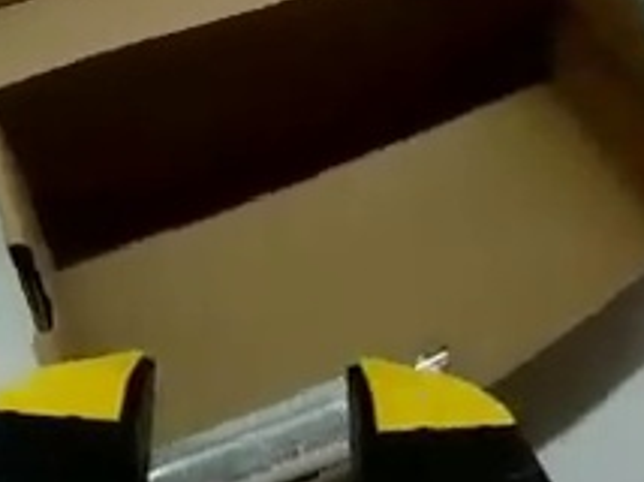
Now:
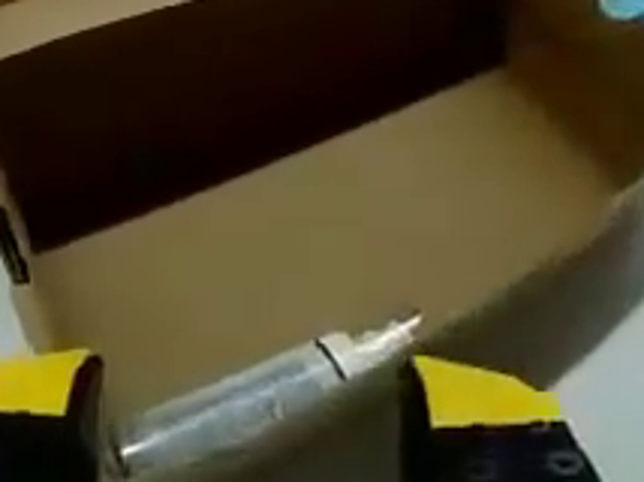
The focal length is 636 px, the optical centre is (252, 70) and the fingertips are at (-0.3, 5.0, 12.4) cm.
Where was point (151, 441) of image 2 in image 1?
[175, 466]
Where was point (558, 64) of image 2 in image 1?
[606, 85]
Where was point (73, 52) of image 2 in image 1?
[106, 66]
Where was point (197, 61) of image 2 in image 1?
[235, 76]
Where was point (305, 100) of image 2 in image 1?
[345, 114]
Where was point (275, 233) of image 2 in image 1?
[307, 256]
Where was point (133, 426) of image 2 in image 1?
[158, 453]
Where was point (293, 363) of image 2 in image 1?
[317, 398]
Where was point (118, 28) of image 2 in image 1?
[155, 45]
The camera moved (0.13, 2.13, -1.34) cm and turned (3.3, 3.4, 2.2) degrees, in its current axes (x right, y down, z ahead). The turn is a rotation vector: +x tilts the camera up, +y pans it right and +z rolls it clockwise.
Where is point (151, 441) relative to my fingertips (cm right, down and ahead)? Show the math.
Same point in image 1: (175, 466)
Lens distortion: too large to triangulate
Depth ≈ 17.6 cm
Right of the camera ≈ -3.2 cm
Down from the camera ≈ 11.8 cm
From the fingertips = (right, down, depth) − fingertips = (-3.2, 11.8, 17.6) − (-0.3, 5.0, 12.4) = (-2.9, 6.8, 5.2) cm
Would closing now pinch that exact spot? no
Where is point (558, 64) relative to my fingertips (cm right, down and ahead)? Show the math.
Same point in image 1: (606, 85)
Lens distortion: large, but it has little effect on this depth
Corrected for the turn = (606, 85) rotated by (-3.3, -3.4, -2.2) degrees = (560, 108)
Disparity in y = 108 − 64 = 44 px
Pixels from centre = 108 − 70 = 38 px
Depth = (focal length × move down − pixels from centre × move ahead) / disparity = (636 × 2.13 − 38 × (-1.34)) / 44 = (1354.68 − (-50.92)) / 44 = 1405.6 / 44 = 31.9 cm
Right of the camera ≈ 16.7 cm
Down from the camera ≈ -0.3 cm
From the fingertips = (right, down, depth) − fingertips = (16.7, -0.3, 31.9) − (-0.3, 5.0, 12.4) = (17.0, -5.3, 19.5) cm
Would closing now pinch that exact spot? no
